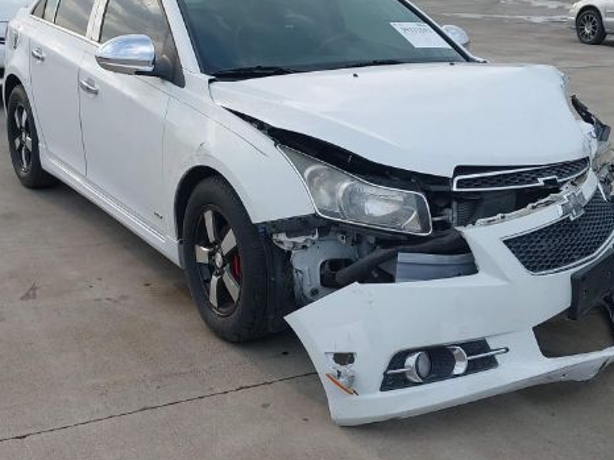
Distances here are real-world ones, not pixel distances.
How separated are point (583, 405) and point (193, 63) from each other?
2289 mm

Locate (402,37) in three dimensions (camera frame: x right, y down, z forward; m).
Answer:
(0.51, -1.02, 5.12)

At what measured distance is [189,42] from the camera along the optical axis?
182 inches

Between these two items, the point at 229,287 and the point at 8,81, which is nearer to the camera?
the point at 229,287

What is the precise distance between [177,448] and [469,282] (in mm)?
1232

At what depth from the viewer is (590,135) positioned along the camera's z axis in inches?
173

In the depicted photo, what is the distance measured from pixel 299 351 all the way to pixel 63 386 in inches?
41.3

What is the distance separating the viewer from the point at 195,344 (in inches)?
174

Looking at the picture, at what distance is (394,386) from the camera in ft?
11.7

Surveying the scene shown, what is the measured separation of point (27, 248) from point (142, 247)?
68 centimetres

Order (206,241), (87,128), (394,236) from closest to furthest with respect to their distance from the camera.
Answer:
(394,236) < (206,241) < (87,128)

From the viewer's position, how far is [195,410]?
3.82 meters

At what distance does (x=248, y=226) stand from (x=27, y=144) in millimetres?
3332

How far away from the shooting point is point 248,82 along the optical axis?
429 centimetres

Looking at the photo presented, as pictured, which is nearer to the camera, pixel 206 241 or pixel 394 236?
pixel 394 236

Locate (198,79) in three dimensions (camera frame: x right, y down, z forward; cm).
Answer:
(-50, -69, 441)

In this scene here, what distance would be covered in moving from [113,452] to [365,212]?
1.29 m

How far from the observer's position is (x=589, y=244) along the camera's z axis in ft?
13.0

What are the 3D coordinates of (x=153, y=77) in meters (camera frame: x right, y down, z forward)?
(-0.75, -0.74, 4.69)

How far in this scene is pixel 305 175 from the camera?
376cm

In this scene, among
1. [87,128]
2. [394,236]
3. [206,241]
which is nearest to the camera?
[394,236]

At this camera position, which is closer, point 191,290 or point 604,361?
point 604,361

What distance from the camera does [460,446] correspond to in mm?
3604
